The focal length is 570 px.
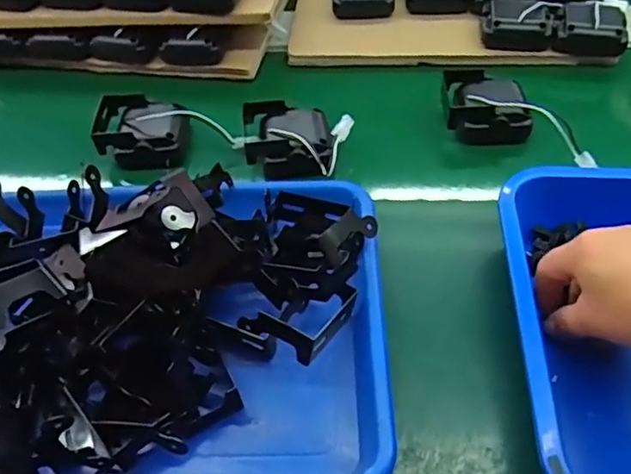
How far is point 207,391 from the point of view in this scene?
351mm

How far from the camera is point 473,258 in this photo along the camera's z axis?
0.457m

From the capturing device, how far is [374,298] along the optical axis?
1.269 feet

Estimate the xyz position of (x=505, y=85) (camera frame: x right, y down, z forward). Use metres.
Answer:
(0.185, -0.147, 0.560)

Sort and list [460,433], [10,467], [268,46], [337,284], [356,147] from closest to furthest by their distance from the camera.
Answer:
[10,467], [460,433], [337,284], [356,147], [268,46]

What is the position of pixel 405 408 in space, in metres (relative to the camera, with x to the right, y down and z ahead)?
(0.057, 0.109, 0.363)

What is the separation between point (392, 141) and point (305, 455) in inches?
13.13

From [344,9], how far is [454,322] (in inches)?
16.52

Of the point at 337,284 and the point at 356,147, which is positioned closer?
the point at 337,284

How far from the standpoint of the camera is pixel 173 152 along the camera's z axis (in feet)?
1.785

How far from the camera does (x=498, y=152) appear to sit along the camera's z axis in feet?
1.789

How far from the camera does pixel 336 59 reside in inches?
25.75

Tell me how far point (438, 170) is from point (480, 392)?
0.233 metres

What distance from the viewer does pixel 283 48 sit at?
26.20 inches

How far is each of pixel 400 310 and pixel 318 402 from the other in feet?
0.317

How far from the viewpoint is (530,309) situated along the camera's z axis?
1.160 feet

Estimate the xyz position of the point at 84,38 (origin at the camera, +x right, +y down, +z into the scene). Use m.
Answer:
(-0.254, -0.218, 0.632)

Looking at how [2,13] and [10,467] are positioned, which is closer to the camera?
[10,467]

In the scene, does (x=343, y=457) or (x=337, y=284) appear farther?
(x=337, y=284)

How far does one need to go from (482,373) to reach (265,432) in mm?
149

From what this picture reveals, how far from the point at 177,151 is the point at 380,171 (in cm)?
19.5

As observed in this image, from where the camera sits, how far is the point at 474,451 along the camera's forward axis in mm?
342

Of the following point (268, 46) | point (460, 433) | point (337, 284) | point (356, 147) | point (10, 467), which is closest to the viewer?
point (10, 467)
